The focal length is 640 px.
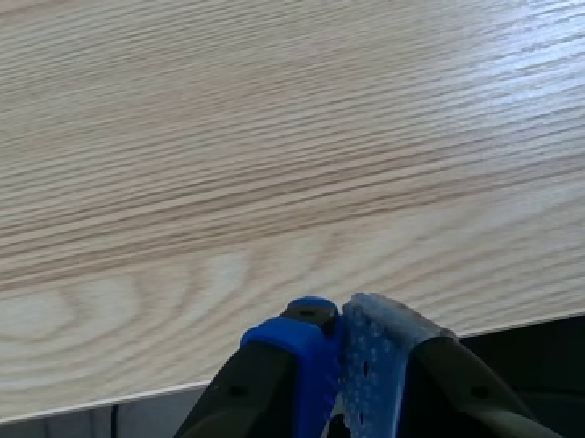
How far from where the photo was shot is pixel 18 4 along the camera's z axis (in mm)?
205

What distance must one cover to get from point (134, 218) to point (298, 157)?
5.0cm

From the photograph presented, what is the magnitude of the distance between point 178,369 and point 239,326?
2.1 cm

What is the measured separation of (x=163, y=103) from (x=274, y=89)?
0.03 metres

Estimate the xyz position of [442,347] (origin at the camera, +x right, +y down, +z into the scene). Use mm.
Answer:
(24, 21, 100)

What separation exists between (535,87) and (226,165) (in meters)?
0.09

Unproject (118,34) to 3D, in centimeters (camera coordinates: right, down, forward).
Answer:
(-5.2, -5.5, 19.7)

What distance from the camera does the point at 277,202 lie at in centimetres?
17.8

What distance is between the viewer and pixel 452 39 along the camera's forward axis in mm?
183

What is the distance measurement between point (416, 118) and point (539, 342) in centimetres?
24.9

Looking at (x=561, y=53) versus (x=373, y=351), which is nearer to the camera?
(x=373, y=351)

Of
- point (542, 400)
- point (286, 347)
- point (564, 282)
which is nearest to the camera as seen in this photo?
point (286, 347)

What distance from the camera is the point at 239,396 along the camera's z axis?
0.09m

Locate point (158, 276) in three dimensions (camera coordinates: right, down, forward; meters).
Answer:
(-0.037, 0.016, 0.177)

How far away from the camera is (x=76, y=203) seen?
0.19m

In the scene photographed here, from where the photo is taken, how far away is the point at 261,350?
0.10 metres

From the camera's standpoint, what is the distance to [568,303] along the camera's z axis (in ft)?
0.53

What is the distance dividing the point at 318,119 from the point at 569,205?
7.1cm

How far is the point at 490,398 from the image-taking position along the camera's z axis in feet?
0.28

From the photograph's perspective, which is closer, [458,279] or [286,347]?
[286,347]

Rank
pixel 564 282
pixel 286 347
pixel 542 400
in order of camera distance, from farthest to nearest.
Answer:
1. pixel 542 400
2. pixel 564 282
3. pixel 286 347

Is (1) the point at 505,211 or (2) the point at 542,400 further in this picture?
(2) the point at 542,400

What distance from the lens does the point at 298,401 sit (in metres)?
0.10
